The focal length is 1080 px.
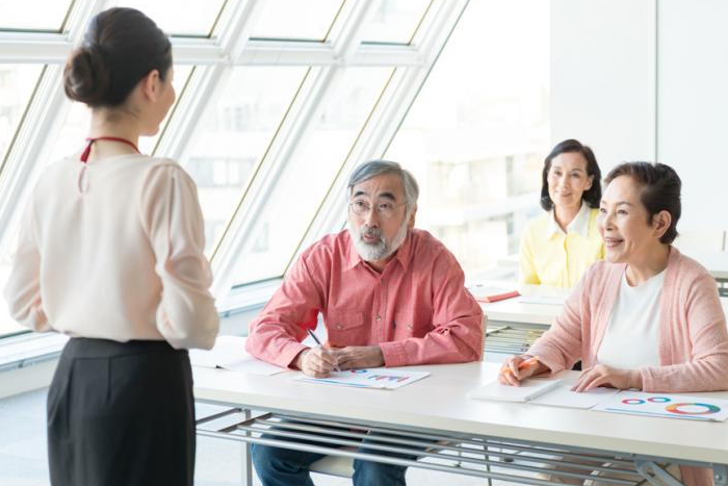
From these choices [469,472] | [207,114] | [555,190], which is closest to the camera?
[469,472]

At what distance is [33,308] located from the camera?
2.31 meters

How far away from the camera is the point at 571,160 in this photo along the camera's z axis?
16.8ft

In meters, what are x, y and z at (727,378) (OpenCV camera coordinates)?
(0.96, 0.36, 2.84)

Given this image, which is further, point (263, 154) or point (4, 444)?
point (263, 154)

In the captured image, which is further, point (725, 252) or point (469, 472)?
point (725, 252)

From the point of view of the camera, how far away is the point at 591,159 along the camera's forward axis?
16.9 ft

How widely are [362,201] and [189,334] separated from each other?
1508mm

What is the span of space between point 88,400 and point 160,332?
194 millimetres

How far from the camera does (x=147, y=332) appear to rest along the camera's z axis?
2133 millimetres

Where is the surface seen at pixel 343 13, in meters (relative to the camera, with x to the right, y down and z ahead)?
(-0.15, -1.65, 7.79)

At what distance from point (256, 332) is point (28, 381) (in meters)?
3.56

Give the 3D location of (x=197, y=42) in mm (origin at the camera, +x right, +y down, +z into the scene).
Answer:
(-1003, -1207, 6536)

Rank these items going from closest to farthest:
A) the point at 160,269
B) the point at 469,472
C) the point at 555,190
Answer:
1. the point at 160,269
2. the point at 469,472
3. the point at 555,190

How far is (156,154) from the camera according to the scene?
6.86 meters

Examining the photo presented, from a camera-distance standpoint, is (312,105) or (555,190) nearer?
(555,190)

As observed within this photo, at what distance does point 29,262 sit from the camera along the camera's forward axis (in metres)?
2.30

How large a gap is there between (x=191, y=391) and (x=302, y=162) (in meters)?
6.37

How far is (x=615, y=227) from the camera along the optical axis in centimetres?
310

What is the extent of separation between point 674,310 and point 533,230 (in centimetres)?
221

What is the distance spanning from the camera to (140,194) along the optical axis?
209cm

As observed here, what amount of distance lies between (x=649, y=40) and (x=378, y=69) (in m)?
2.19

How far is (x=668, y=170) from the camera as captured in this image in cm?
317
